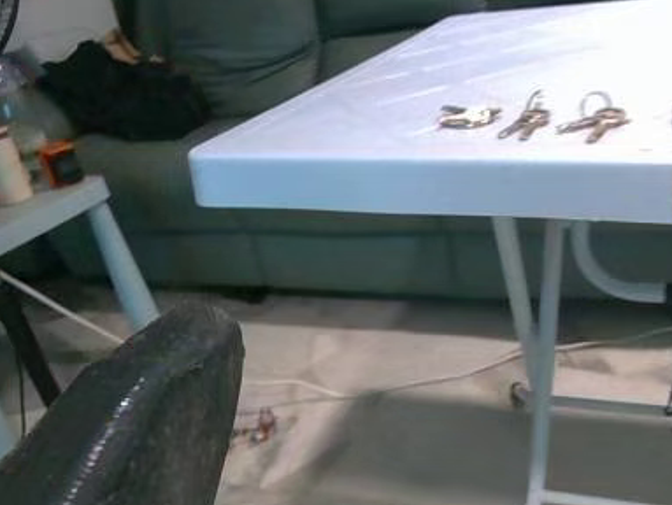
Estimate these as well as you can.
For this image, is pixel <658, 21> less than 500 millimetres away from the camera? Return a boolean. -> False
Depth of pixel <132, 274> from the viewer? Report lengths in mm. -> 1656
Distance between pixel <235, 188> and pixel <658, 21> please
Report lengths in mm. -> 588
Not the pixel distance, the real one: how far is pixel <132, 274> from pixel <0, 48>? Report lengths in mm. -> 646
